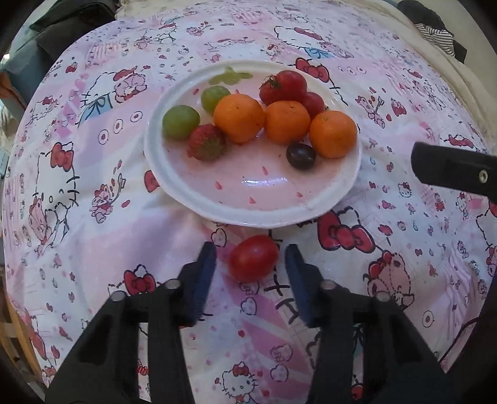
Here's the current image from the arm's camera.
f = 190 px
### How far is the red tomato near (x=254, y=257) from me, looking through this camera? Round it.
12 centimeters from the camera.

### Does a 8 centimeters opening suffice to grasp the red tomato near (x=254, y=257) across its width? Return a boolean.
True

